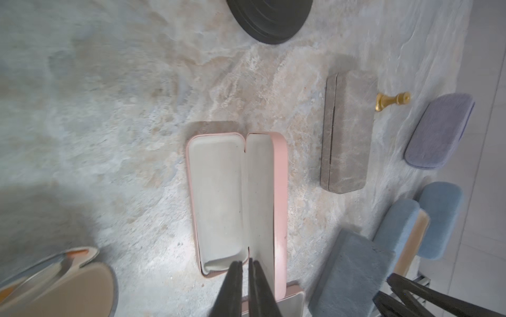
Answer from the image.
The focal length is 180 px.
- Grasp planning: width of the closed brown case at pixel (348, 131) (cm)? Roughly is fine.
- 7 cm.
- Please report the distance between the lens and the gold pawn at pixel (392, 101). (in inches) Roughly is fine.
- 11 in.
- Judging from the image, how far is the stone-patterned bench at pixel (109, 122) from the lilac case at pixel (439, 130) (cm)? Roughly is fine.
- 52 cm.
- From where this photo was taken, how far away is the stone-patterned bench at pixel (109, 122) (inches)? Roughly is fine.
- 6 in.
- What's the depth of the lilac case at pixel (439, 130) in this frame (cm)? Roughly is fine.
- 33 cm.
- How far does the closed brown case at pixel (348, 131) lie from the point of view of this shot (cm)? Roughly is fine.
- 24 cm.
